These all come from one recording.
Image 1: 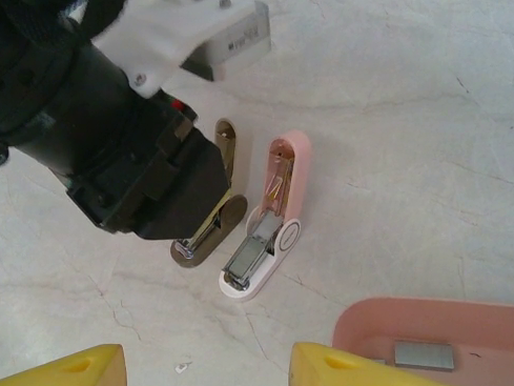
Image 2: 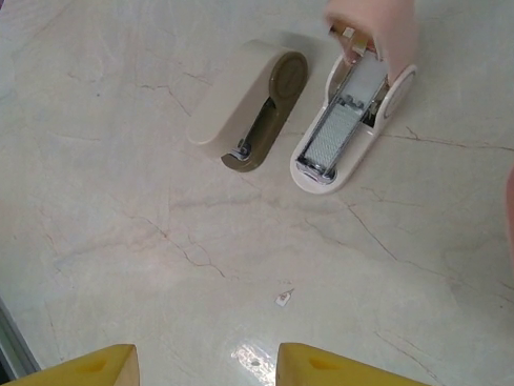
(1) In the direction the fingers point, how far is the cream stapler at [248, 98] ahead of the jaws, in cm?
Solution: 12.9
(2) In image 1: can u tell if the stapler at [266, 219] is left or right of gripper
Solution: right
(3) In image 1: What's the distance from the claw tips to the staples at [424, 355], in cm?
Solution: 17.0
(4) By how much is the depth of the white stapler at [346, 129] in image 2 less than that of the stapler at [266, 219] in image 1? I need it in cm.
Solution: 9.5
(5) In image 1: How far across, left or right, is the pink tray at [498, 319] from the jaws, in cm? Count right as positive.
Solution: 13.3
